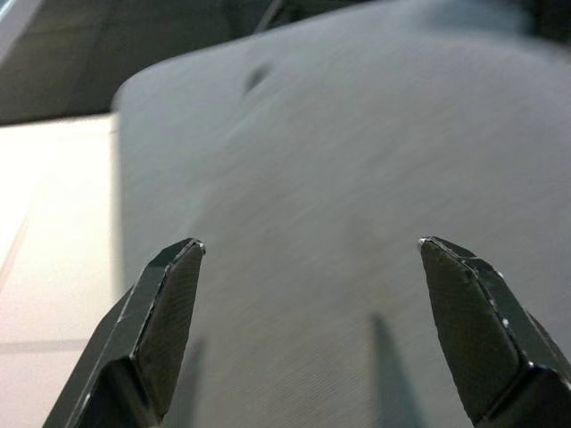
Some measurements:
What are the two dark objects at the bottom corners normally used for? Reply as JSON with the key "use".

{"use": "grasping and holding things"}

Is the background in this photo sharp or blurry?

The background is blurry.

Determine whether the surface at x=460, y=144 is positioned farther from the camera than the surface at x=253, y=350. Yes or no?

yes

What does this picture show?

Two shiny black gripper fingers point towards a broad, soft-looking grey surface, with a pale cream surface on the left and a dark area behind.

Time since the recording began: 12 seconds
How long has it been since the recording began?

It has been 12 seconds since the recording began.

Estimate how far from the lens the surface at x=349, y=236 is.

7.2 inches

